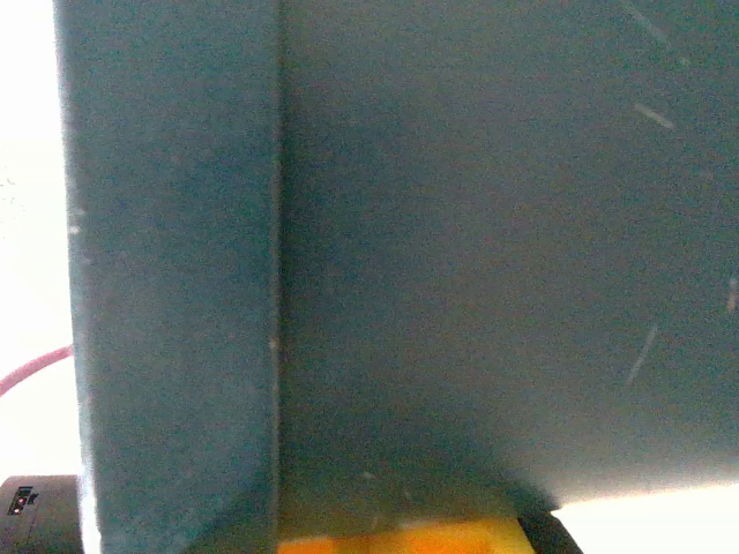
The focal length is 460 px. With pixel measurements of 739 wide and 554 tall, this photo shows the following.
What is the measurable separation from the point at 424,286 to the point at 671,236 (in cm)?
2.9

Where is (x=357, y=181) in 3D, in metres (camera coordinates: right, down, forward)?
(-0.001, -0.010, 0.045)

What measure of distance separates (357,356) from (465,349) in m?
0.012

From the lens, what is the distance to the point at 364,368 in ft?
0.165

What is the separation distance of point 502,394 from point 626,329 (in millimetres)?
17

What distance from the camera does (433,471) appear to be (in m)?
0.054

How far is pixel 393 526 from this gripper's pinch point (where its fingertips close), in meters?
0.035

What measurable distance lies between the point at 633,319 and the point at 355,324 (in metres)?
0.033

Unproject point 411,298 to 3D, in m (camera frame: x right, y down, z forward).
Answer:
(0.005, 0.002, 0.049)

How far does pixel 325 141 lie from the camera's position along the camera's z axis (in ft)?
0.142

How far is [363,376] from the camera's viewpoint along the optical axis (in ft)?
0.166

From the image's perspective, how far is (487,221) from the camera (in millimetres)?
48

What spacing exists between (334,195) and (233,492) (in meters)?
0.035

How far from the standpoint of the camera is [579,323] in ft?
0.173

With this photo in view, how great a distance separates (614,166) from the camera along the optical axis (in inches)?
1.91

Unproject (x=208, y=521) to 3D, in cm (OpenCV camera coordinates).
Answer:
(-1.8, 2.7, 5.1)

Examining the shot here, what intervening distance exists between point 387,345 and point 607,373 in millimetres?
28

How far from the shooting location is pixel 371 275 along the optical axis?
4.8 cm

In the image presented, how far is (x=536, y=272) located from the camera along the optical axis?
1.97 inches

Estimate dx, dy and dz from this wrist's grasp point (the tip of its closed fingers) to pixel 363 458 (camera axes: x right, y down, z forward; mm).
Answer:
(-1, -15, -40)
